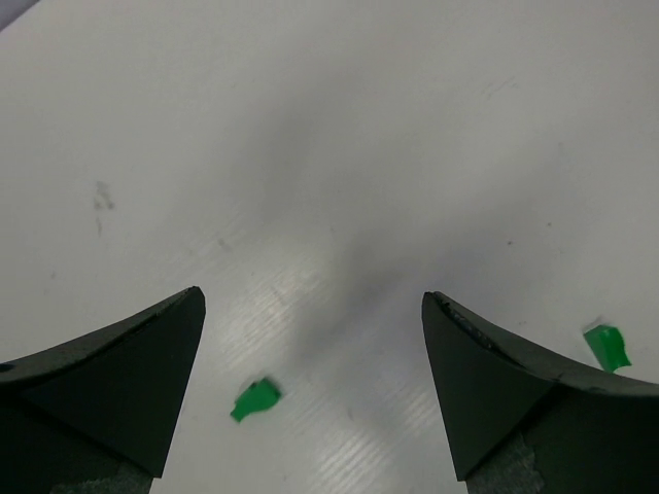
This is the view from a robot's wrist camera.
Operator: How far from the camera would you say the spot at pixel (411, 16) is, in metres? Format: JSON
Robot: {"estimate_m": 0.322}
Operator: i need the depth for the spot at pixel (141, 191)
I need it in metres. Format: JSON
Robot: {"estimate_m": 0.318}
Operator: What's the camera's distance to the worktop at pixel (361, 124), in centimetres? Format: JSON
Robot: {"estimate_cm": 31.6}
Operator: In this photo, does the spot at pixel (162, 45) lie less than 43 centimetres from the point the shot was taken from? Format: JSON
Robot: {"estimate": true}
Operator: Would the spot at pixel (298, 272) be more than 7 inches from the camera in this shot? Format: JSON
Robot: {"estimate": true}
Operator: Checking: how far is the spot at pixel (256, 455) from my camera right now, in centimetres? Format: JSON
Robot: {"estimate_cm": 29.6}
